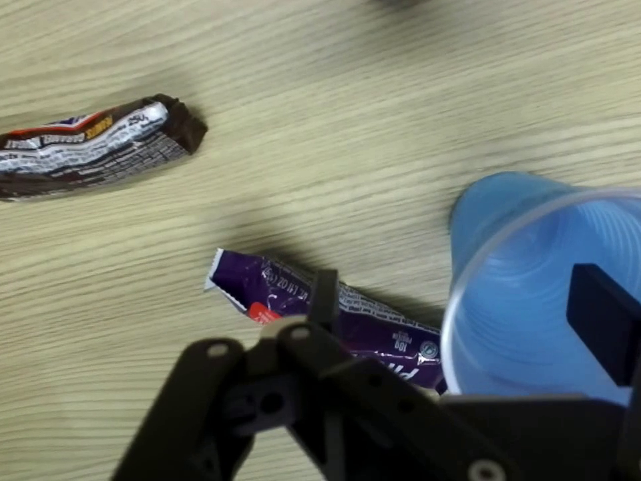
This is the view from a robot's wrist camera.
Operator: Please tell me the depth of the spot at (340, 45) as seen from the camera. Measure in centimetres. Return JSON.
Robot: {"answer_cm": 23.5}
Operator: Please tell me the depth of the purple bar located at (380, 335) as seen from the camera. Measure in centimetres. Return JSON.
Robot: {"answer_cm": 24.6}
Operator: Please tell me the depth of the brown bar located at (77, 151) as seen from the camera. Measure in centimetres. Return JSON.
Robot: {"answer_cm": 24.2}
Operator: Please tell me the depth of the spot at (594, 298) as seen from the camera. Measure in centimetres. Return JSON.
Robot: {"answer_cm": 13.8}
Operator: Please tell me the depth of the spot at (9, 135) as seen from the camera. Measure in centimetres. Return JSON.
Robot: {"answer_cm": 24.8}
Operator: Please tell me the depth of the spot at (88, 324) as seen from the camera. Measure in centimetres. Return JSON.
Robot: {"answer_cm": 30.5}
